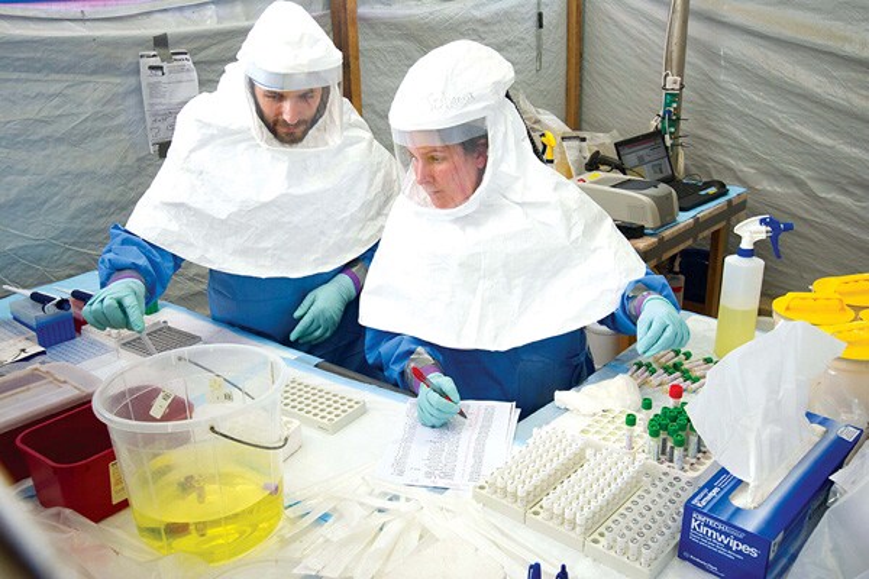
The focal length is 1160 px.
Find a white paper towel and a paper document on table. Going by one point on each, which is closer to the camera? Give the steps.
White paper towel: pixel (763, 404), depth ≈ 149.8 cm
Paper document on table: pixel (452, 446), depth ≈ 175.5 cm
Compare the depths: 149.8 < 175.5
Closer: white paper towel
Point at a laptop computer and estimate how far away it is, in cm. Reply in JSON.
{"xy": [662, 170], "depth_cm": 318.5}
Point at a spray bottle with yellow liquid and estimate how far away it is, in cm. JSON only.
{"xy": [745, 282], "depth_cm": 194.1}
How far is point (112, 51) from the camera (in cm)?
254.5
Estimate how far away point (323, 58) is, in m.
2.233
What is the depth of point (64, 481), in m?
1.560
